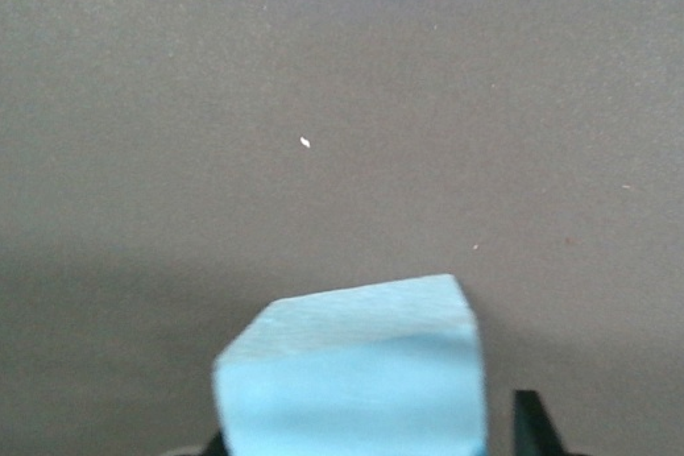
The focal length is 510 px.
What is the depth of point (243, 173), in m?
0.17
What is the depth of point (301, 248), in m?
0.17
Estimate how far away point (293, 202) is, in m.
0.17
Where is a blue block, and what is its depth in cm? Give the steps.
Pixel: (351, 389)
Endpoints: (226, 436), (485, 410)
Span in the image = sqrt((485 - 226)^2 + (436 - 410)^2) = 260 px
Real span: about 5.9 cm
Depth = focal length * real span / span in the image = 510 * 5.9 / 260 = 11.6 cm
